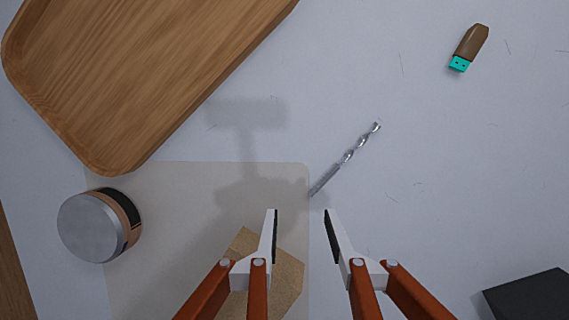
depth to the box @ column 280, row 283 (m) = 0.22
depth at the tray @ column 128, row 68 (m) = 0.24
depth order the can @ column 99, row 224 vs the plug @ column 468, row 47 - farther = can
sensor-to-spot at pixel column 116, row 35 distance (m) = 0.24
